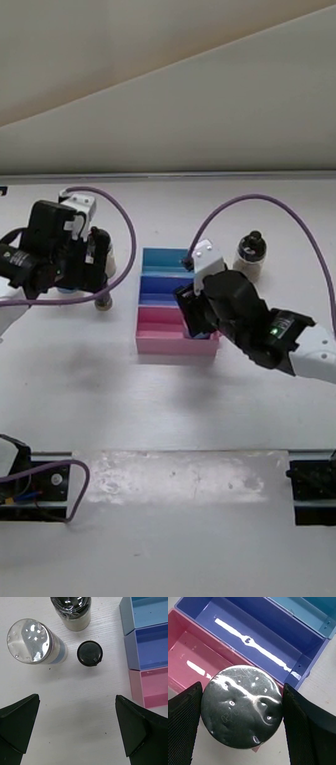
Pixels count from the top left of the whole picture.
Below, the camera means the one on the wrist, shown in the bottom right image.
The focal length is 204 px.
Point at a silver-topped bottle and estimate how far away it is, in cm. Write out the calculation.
Location: (240, 711)
Edge pixels: (241, 665), (241, 748)
Size in the image = 748 - 665 = 83 px
Physical size ~ 5.4 cm
Depth = focal length * physical size / size in the image = 204 * 5.4 / 83 = 13.3 cm
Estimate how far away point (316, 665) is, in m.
0.307
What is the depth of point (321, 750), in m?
0.066
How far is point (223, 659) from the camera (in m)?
0.291
